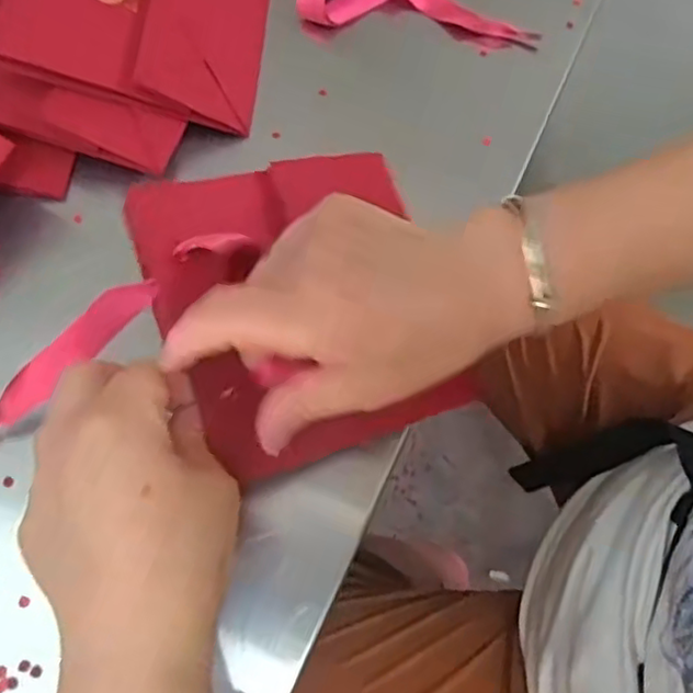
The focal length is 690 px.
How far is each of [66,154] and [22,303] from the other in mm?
86

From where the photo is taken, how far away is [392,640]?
46.1 cm

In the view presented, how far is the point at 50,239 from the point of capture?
0.372 metres

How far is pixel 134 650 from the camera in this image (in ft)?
0.689

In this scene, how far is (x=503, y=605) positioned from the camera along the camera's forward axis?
0.495 m

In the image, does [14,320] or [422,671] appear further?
[422,671]

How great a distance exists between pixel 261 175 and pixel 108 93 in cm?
10.7

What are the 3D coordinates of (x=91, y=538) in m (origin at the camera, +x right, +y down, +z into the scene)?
(-0.084, 0.063, 0.229)

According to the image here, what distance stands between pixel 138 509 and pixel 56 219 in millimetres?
213

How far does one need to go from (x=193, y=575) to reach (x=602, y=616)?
234mm

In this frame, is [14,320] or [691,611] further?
[14,320]

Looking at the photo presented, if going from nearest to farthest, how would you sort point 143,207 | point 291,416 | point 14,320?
1. point 291,416
2. point 143,207
3. point 14,320

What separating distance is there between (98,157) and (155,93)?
0.047 meters

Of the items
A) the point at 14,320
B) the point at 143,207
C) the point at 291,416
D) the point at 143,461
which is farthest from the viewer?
the point at 14,320

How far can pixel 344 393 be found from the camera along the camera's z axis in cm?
27.5

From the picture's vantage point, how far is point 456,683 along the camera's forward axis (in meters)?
0.450

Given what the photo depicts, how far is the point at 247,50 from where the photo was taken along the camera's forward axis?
406 millimetres

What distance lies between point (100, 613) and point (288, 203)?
19.5 centimetres

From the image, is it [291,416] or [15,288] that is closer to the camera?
[291,416]

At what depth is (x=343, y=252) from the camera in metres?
0.253

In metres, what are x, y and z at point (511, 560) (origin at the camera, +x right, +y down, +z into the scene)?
(0.253, 0.329, 1.092)

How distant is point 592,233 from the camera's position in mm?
290

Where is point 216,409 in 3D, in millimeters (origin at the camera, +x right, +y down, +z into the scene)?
(-57, 27, 302)
